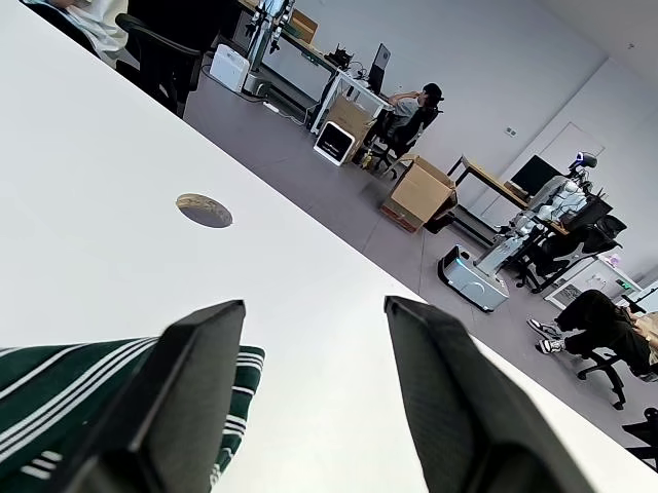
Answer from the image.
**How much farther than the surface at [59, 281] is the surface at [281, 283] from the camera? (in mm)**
110

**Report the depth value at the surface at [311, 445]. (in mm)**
204

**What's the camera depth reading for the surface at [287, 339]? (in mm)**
257

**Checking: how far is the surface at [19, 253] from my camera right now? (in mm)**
193

